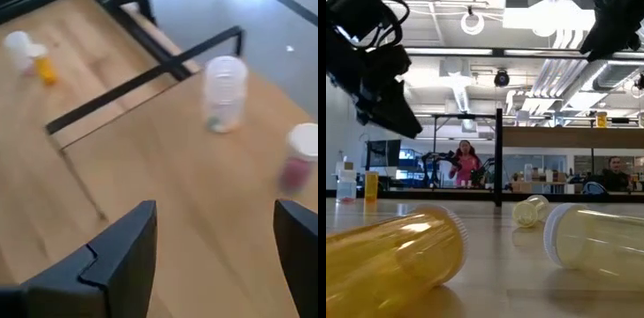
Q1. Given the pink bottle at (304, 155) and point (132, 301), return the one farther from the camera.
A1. the pink bottle at (304, 155)

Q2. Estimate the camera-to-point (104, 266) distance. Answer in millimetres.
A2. roughly 65 mm

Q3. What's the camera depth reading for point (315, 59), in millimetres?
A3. roughly 1691 mm

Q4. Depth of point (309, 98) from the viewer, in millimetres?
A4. roughly 1567 mm

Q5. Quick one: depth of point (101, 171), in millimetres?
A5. roughly 293 mm

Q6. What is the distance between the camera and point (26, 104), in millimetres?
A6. roughly 536 mm

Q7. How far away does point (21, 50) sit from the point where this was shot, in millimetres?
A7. roughly 522 mm

